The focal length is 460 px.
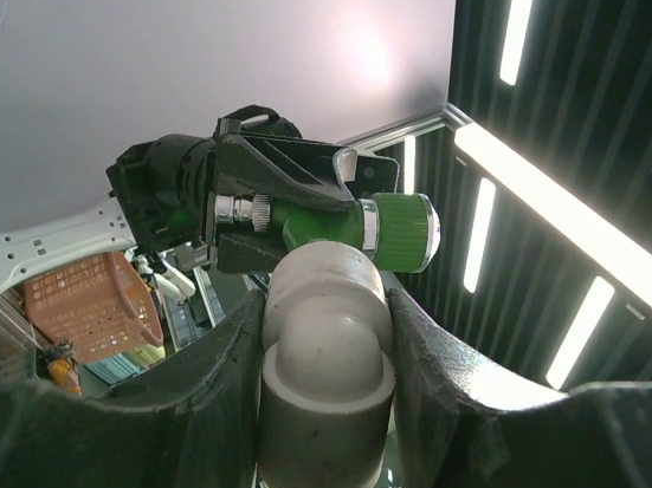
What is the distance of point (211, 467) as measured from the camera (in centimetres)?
8.0

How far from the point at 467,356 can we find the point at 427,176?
13.037ft

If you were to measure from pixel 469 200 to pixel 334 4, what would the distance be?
2.93 meters

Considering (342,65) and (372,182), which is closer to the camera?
(372,182)

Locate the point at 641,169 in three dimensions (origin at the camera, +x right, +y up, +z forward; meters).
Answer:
(1.343, 0.317, 1.911)

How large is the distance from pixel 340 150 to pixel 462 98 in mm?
2927

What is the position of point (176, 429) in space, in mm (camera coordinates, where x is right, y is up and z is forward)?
(-20, -25, 63)

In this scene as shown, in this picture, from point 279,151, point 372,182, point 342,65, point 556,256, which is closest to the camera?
point 279,151

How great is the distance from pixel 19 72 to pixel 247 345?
696 millimetres

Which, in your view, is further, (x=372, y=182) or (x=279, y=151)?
(x=372, y=182)

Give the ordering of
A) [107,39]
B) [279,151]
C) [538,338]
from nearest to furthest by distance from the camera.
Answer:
[279,151] < [107,39] < [538,338]

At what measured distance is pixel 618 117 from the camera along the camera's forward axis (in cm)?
193.0

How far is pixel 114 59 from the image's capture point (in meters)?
0.66

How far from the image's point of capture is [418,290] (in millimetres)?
4787

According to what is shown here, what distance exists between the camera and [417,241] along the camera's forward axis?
0.665 feet

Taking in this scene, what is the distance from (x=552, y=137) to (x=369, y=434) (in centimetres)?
253.0

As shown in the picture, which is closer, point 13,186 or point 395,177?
point 395,177

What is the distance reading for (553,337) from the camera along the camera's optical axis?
3.17 m

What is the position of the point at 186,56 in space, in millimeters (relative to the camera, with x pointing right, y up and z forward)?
(-212, 286, 700)

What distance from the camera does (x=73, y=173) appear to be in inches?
29.47

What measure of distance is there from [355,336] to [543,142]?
2.65m

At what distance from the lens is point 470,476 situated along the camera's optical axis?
61 mm

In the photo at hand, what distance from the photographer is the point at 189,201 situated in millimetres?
297
